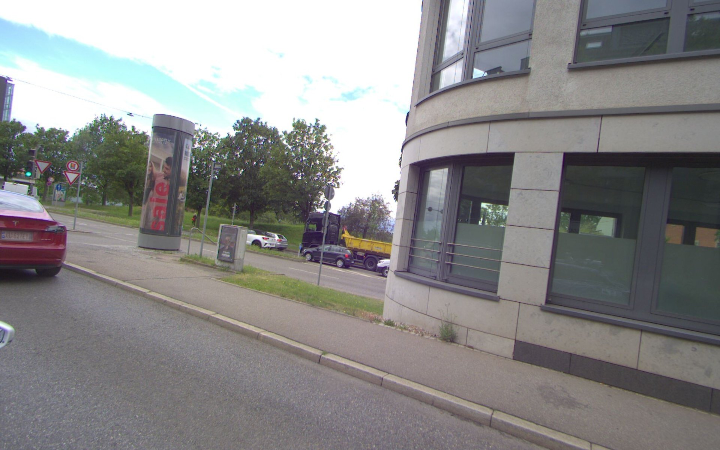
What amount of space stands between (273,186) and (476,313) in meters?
30.4

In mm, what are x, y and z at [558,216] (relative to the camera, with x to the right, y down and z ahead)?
(2663, -245, 5014)

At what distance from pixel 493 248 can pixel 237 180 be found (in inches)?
1484

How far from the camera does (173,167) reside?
13687 mm

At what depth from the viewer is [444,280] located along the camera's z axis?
6.00 meters

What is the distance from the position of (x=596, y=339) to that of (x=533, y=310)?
2.51ft

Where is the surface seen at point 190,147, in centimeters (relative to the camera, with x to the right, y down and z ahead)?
(-659, -324, 1427)

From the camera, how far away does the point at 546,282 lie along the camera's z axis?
491 centimetres

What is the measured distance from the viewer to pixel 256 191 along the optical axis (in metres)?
40.0

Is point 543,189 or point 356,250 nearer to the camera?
point 543,189

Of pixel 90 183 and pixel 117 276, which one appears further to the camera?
pixel 90 183

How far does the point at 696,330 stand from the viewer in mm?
4268

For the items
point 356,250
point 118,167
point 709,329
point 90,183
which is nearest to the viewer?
point 709,329

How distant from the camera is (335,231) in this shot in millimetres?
30706

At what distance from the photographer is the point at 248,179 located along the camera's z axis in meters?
39.6

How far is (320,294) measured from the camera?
956cm

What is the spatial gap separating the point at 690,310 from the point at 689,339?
0.41m

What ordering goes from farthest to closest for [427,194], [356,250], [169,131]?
[356,250] > [169,131] > [427,194]

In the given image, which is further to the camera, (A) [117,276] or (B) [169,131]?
(B) [169,131]

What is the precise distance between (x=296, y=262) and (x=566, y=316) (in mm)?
20712

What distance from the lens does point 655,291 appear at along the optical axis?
4.49 meters

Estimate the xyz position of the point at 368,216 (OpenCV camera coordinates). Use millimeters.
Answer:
(736, -1940, 40296)

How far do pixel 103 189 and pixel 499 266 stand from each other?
6226 centimetres
